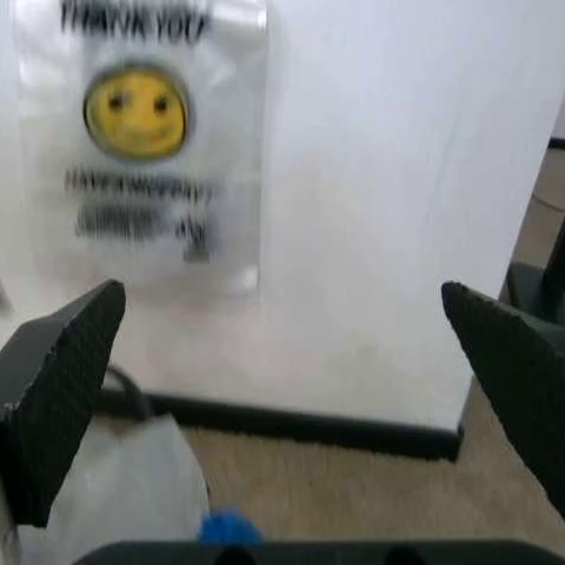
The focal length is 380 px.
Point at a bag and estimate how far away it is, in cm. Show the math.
Pixel: (141, 141)
Edges: (24, 145), (260, 145)
Apparent size = 260 - 24 = 236 px
Real size ≈ 30.9 cm
Distance from the camera = focal length × real size / apparent size = 380 × 30.9 / 236 = 49.8 cm
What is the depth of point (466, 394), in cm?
59.2
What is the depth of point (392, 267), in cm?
52.9
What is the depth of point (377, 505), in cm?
59.1
